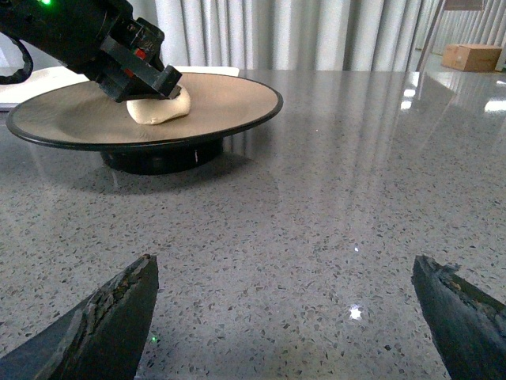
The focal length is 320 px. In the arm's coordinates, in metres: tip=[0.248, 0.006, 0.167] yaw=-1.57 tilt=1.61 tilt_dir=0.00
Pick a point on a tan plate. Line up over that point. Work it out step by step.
Tan plate: at (74, 116)
Spot straight below the gripper: (277, 355)
Gap right in the picture ~ -0.168 m
Gap up in the picture ~ 0.201 m
Picture right, in the arm's axes = (cos(yaw), sin(yaw)) = (cos(-1.57), sin(-1.57)) = (0.001, -1.000)
Picture up, in the arm's axes = (-sin(yaw), cos(yaw)) = (1.000, 0.001)
Move = gap right * picture right + gap up * picture up = -0.168 * (0.001, -1.000) + 0.201 * (1.000, 0.001) = (0.201, 0.168) m
New position = tip + move = (0.248, 0.006) + (0.201, 0.168) = (0.449, 0.174) m
Distance to move = sqrt(0.201**2 + 0.168**2) = 0.262 m
Already lined up (within 0.02 m)? 0.262 >= 0.02, so no
